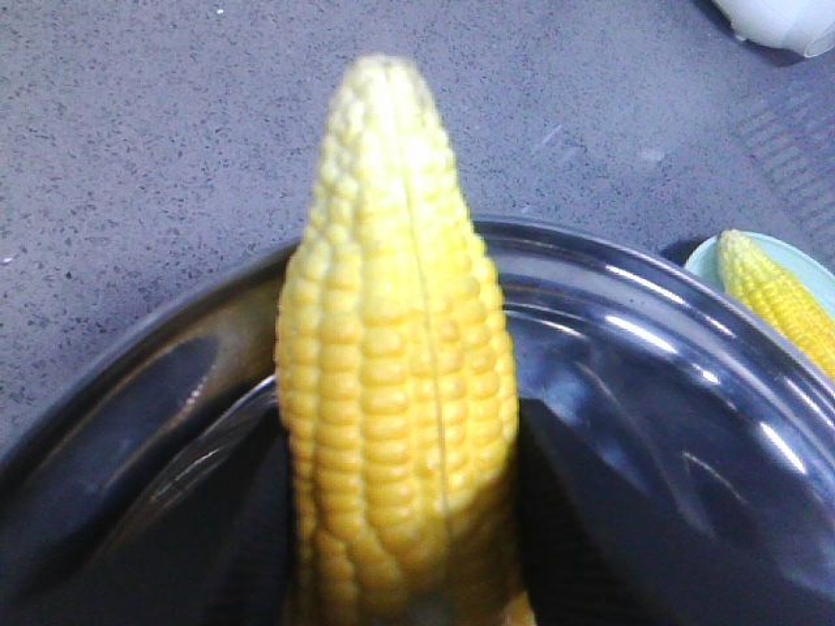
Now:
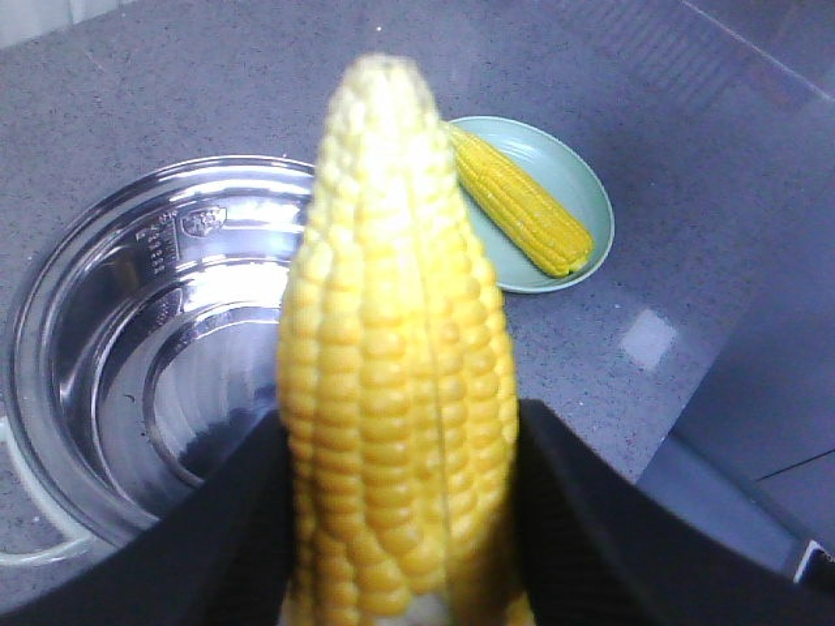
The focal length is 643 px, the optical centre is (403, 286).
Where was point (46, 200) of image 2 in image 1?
[78, 153]
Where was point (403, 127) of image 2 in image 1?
moved
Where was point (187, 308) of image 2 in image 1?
hidden
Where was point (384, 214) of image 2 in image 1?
moved
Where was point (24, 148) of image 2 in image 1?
[68, 45]
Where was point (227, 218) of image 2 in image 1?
hidden
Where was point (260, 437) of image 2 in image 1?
on the gripper
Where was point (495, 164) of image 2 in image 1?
[816, 332]
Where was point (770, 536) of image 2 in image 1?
out of view
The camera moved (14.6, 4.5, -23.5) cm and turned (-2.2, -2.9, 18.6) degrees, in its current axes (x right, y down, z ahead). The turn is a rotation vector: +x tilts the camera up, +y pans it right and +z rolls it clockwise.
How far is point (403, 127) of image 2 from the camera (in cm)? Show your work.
In image 1: it moved, so can't triangulate
Depth ≈ 9.6 cm
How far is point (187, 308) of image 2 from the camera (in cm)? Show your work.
In image 1: hidden, so can't triangulate
Depth ≈ 42.9 cm
